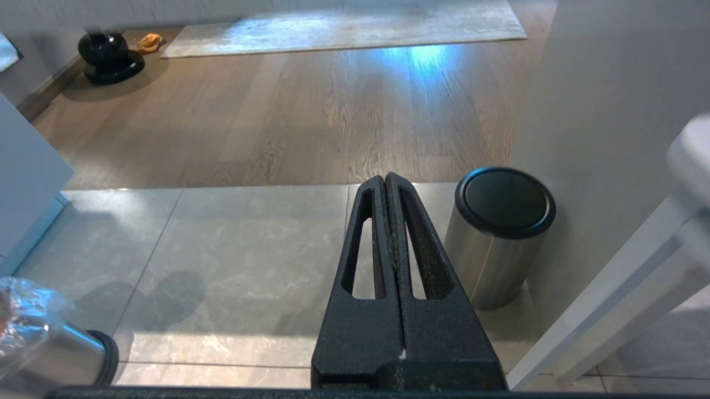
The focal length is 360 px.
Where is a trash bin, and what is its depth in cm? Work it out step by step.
Location: (501, 218)
Endpoints: (450, 216), (534, 257)
Size in pixels = √((534 - 450)² + (257 - 216)²) = 93 px
Actual size ≈ 19.5 cm
Depth = focal length × actual size / size in pixels = 360 × 19.5 / 93 = 75.5 cm
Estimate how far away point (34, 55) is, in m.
1.68
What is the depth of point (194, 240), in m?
1.10
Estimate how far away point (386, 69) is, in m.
1.68
